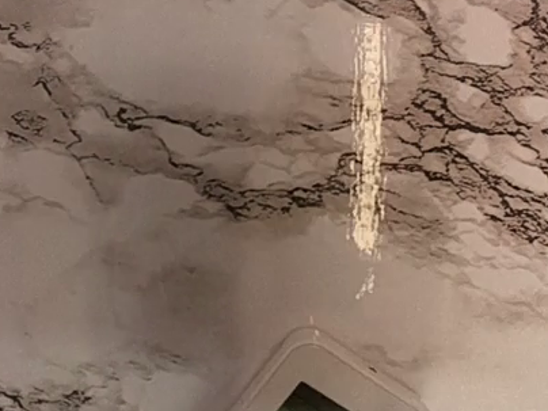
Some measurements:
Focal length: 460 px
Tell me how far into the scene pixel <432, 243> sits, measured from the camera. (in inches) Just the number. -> 5.3
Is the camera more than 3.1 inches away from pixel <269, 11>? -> yep
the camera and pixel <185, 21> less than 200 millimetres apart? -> yep
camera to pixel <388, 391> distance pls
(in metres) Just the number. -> 0.123
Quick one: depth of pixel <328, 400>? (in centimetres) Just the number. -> 12.2
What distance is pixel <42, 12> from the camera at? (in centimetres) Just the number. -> 13.7
